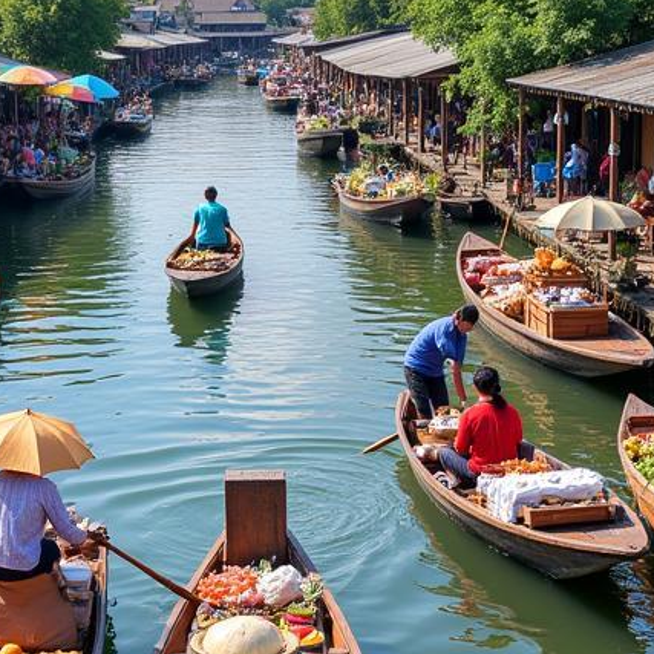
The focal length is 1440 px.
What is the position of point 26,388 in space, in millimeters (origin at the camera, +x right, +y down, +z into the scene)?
(-4291, 873, 20329)

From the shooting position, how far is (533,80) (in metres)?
30.9

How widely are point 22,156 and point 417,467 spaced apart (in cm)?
2893

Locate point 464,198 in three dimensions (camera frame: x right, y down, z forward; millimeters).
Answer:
(3267, -3066, 35090)

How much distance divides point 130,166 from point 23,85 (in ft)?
33.3

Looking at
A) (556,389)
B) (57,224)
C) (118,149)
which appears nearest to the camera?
(556,389)

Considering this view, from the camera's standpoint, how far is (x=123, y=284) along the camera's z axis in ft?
94.2

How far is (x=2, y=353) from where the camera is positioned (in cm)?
2267

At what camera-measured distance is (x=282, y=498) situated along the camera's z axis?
11170 mm

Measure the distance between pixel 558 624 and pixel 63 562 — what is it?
4325 millimetres

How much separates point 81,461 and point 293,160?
143ft

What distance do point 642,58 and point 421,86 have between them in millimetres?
16204

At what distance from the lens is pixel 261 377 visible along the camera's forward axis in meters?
21.0

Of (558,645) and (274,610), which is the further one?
(558,645)

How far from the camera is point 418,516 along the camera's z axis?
49.1 ft

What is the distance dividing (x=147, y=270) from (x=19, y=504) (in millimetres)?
20662

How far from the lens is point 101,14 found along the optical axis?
55.5 metres

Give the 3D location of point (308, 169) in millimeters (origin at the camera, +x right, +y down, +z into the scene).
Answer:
(-668, -5447, 50291)

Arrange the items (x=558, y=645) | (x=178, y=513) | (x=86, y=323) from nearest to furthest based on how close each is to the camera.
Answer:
(x=558, y=645) < (x=178, y=513) < (x=86, y=323)

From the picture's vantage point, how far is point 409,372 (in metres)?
15.6

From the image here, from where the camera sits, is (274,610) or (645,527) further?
(645,527)

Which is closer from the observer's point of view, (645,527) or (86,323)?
(645,527)

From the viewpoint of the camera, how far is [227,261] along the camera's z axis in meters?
27.0
